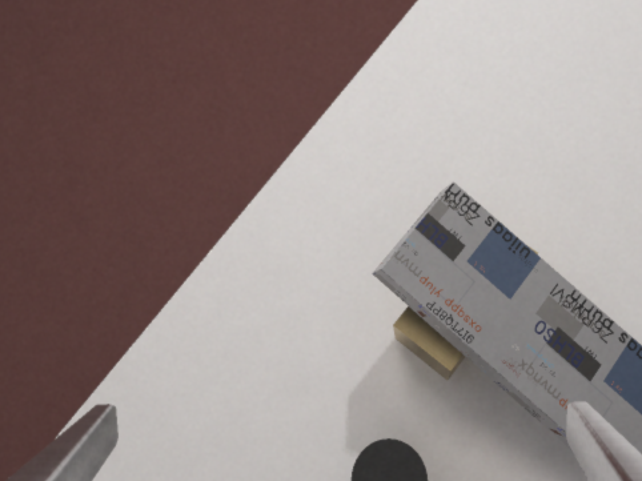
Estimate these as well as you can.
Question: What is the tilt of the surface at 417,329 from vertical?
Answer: about 90°

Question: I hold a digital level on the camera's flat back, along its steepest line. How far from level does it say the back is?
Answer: about 23°

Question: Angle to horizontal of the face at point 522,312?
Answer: about 19°

